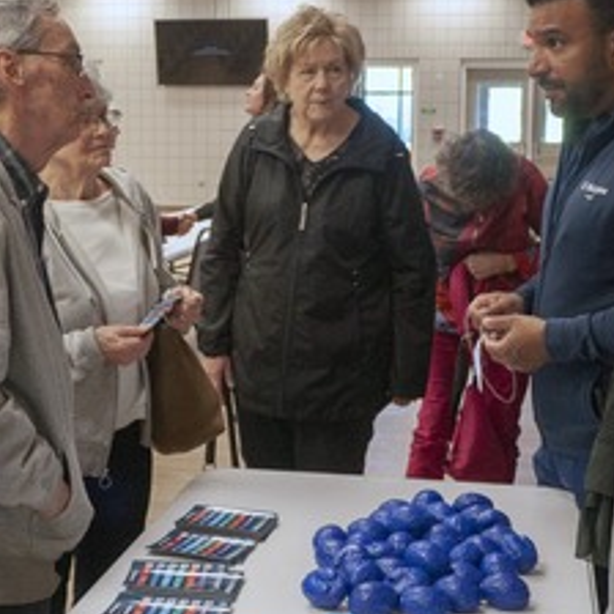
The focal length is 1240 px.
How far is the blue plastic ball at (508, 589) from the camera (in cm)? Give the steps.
Endpoints: (479, 592), (530, 592)
Physical size ≈ 7.1 cm
Size in pixels = 530 − 479 = 51 px
Depth = focal length × physical size ÷ size in pixels = 1240 × 7.1 ÷ 51 = 172.6 cm
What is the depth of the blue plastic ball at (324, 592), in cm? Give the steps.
Endpoints: (301, 589), (348, 589)
Physical size ≈ 6.5 cm
Size in pixels = 348 − 301 = 47 px
Depth = focal length × physical size ÷ size in pixels = 1240 × 6.5 ÷ 47 = 171.5 cm
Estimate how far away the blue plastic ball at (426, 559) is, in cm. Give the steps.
Endpoints: (403, 559), (450, 559)
Physical size ≈ 6.8 cm
Size in pixels = 450 − 403 = 47 px
Depth = focal length × physical size ÷ size in pixels = 1240 × 6.8 ÷ 47 = 179.4 cm
